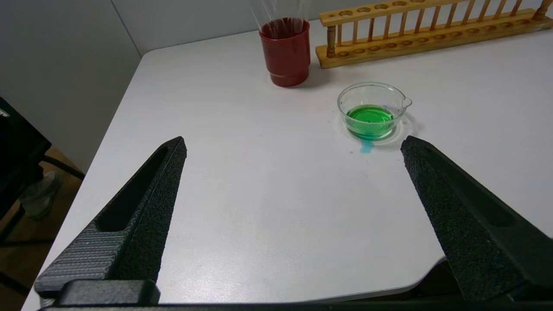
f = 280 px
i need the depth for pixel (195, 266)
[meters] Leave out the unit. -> 0.292
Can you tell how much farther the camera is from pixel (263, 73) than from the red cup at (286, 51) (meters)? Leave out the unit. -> 0.078
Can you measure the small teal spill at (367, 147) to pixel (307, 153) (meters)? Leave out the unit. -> 0.077
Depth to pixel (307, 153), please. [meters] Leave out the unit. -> 0.373
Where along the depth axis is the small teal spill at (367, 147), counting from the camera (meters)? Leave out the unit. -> 0.363
